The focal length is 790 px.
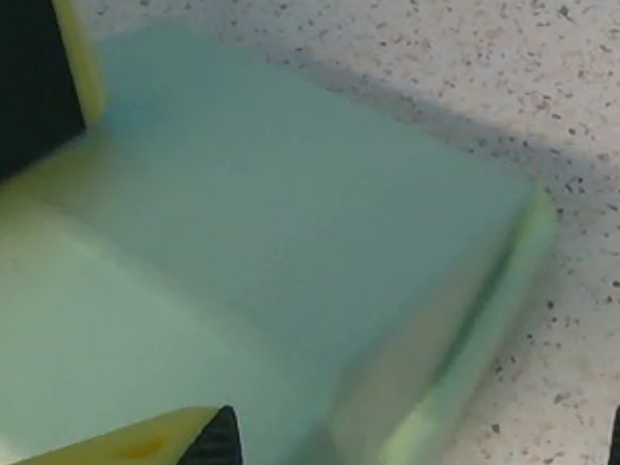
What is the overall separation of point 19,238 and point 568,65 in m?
0.181

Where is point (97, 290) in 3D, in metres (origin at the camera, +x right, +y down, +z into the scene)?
(-0.043, 0.011, 0.169)

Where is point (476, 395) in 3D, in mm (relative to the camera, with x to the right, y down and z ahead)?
(50, 49, 239)

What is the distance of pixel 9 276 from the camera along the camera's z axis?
0.173 meters

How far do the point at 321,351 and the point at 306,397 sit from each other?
11mm

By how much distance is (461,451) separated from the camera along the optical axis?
0.236 metres

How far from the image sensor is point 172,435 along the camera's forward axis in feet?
0.283

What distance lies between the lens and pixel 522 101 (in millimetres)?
263

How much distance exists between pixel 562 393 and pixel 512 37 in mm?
124

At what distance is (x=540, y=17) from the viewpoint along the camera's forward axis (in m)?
0.270

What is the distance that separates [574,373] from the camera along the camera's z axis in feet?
0.759

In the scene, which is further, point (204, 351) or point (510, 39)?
point (510, 39)

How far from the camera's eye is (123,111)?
0.735 ft

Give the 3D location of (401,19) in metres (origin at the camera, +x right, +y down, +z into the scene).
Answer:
(0.034, -0.080, 0.289)

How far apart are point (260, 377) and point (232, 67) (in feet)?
0.425

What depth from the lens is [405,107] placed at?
10.92 inches

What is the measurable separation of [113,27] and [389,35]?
120 millimetres

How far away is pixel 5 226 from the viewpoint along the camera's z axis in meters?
0.182
